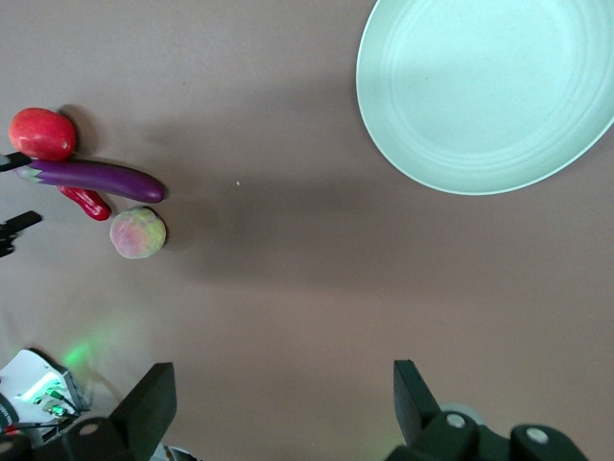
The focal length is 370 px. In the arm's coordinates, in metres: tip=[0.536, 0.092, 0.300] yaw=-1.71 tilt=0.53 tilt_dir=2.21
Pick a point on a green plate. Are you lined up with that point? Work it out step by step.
Green plate: at (489, 91)
Going straight down, the gripper lands at: (399, 171)
Error right in the picture ≈ 0.075 m
Error up in the picture ≈ 0.087 m
Picture right, in the arm's axes = (cos(yaw), sin(yaw)) = (cos(-1.71), sin(-1.71)) = (-0.139, -0.990)
Picture up, in the arm's axes = (-sin(yaw), cos(yaw)) = (0.990, -0.139)
Move = error right * picture right + error up * picture up = 0.075 * (-0.139, -0.990) + 0.087 * (0.990, -0.139) = (0.076, -0.086) m
New position = tip + move = (0.536, 0.092) + (0.076, -0.086) = (0.612, 0.006) m
Distance to move = sqrt(0.076^2 + (-0.086)^2) = 0.115 m
Lined up (within 0.02 m)? 0.115 >= 0.02, so no
